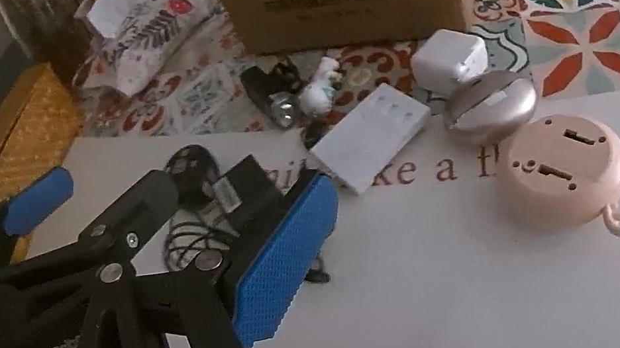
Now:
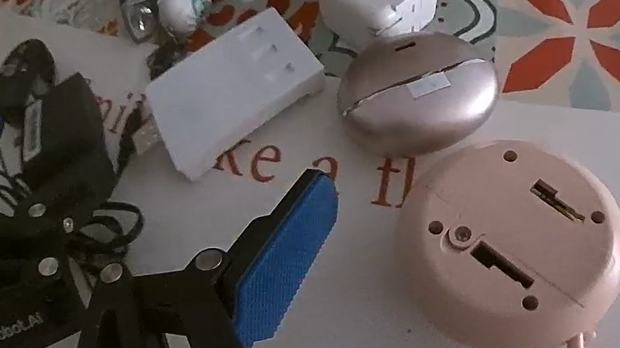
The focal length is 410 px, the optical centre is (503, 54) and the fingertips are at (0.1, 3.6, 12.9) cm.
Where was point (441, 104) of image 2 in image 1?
[506, 107]
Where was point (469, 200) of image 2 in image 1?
[530, 147]
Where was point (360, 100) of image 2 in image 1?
[457, 118]
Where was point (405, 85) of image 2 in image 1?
[483, 101]
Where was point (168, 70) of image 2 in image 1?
[321, 139]
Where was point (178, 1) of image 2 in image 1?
[315, 94]
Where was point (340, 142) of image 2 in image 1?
[451, 148]
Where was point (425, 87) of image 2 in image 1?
[494, 100]
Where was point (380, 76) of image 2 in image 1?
[467, 101]
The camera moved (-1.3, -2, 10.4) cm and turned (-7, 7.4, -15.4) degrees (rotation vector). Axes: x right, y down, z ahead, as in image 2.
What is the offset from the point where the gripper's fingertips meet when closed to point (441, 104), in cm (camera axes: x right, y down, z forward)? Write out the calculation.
Match in image 1: (506, 107)
Lens distortion: small
With the camera's turn undone = (506, 107) rotated by (7, -7.4, 15.4) degrees = (446, 49)
Shift in y = 49 - 104 = -55 px
Pixels from centre = 49 - 54 = -5 px
Depth = (focal length · move down - pixels from centre · move ahead) / shift = (410 · (-2) - (-5) · 10.4) / (-55) = (-820 - (-52)) / (-55) = -768 / (-55) = 14.0 cm
Right of the camera = (x - centre x) · depth / focal length = (441 - 503) · 14.0 / 410 = -2.1 cm
Down from the camera = (y - centre y) · depth / focal length = (104 - 54) · 14.0 / 410 = 1.7 cm
From the fingertips = (right, down, depth) - fingertips = (-2.1, 1.7, 14.0) - (0.1, 3.6, 12.9) = (-2.2, -1.9, 1.1) cm
Between the fingers? no
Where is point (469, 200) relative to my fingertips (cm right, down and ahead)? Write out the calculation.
Match in image 1: (530, 147)
Lens distortion: small
With the camera's turn undone = (530, 147) rotated by (7, -7.4, 15.4) degrees = (459, 93)
Shift in y = 93 - 200 = -107 px
Pixels from centre = 93 - 54 = 39 px
Depth = (focal length · move down - pixels from centre · move ahead) / shift = (410 · (-2) - 39 · 10.4) / (-107) = (-820 - 405.6) / (-107) = -1225.6 / (-107) = 11.5 cm
Right of the camera ≈ -1.0 cm
Down from the camera ≈ 4.3 cm
From the fingertips = (right, down, depth) - fingertips = (-1.0, 4.3, 11.5) - (0.1, 3.6, 12.9) = (-1.1, 0.7, -1.4) cm
Between the fingers? yes
